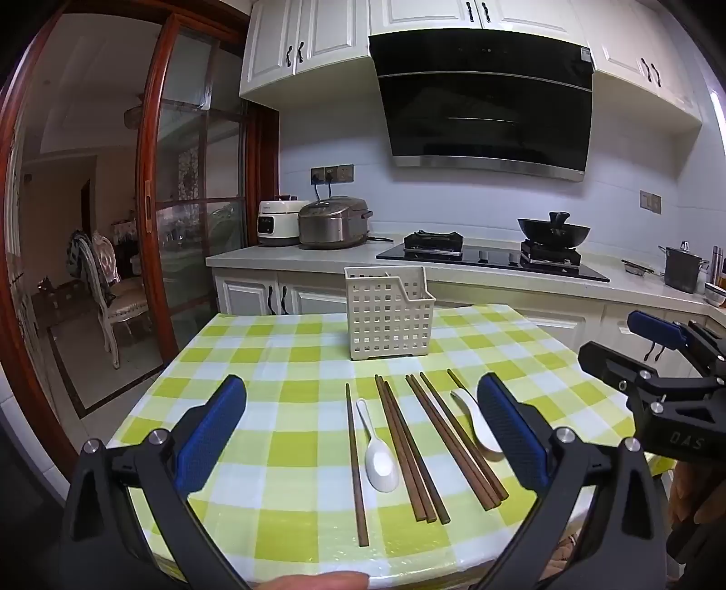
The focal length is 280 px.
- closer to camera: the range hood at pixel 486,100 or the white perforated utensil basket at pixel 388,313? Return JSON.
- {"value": "white perforated utensil basket"}
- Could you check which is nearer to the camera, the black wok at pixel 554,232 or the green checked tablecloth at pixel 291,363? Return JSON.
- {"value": "green checked tablecloth"}
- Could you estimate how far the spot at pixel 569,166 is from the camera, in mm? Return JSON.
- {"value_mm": 874}
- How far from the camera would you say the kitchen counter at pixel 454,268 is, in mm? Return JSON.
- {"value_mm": 755}
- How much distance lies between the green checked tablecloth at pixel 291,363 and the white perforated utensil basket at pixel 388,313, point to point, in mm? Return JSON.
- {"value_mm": 190}
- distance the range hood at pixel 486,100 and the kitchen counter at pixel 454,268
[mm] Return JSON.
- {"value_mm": 743}
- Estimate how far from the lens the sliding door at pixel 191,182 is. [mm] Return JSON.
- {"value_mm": 1101}
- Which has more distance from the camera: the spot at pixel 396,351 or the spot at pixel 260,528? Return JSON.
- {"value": "spot at pixel 396,351"}
